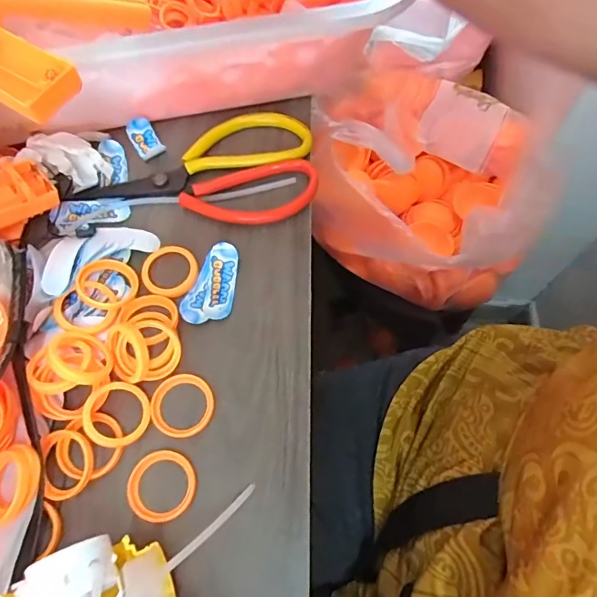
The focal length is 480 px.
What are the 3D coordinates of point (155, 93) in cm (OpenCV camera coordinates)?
(-9.4, -13.6, 31.8)

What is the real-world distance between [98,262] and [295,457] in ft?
0.540

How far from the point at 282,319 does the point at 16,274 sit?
149mm

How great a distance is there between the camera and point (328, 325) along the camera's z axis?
1.066 meters

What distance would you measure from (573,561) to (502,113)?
0.548m

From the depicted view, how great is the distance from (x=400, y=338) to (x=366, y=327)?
0.259 ft

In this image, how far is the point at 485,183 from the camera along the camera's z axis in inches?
22.88

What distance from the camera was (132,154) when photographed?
13.47 inches

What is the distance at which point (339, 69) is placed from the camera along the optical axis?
332mm

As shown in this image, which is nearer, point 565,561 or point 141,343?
point 565,561

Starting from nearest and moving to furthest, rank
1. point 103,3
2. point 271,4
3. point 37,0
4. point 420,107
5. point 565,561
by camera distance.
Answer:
point 565,561, point 37,0, point 103,3, point 271,4, point 420,107

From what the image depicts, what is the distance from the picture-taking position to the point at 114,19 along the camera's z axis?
12.00 inches

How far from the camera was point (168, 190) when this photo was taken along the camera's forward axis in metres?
0.323

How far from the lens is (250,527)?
0.250m

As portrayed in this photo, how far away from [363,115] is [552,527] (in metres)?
0.515

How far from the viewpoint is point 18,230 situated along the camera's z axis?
0.301 metres

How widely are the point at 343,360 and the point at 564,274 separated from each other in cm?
46.7

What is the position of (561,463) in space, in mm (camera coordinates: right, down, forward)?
(104, 65, 189)

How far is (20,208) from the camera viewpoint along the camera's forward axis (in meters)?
0.291

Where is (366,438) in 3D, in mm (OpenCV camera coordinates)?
(50, 104, 353)

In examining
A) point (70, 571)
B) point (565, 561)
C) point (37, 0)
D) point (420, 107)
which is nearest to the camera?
point (565, 561)

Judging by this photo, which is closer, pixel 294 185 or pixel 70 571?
pixel 70 571

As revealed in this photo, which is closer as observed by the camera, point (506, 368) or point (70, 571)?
point (70, 571)
